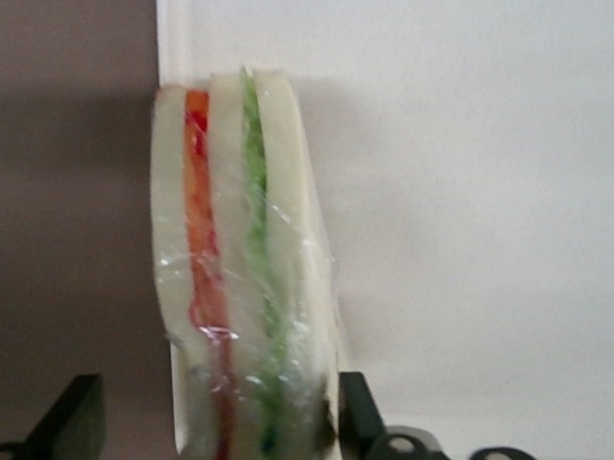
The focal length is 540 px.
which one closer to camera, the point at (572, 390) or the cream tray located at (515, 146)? The point at (572, 390) and the cream tray located at (515, 146) differ in depth, and the closer of them is the cream tray located at (515, 146).
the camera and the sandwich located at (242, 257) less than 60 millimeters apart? No.
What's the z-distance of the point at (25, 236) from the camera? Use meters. In camera coordinates, the point at (25, 236) has a depth of 0.224 meters.
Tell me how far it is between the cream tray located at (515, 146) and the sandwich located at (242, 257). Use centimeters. The direct distance between the cream tray located at (515, 146) and the sandwich located at (242, 257) works out to 12.9 centimeters.
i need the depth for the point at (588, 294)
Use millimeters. Relative to the camera, the point at (588, 294) sits at a depth of 234 millimeters.
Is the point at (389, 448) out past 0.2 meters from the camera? No.
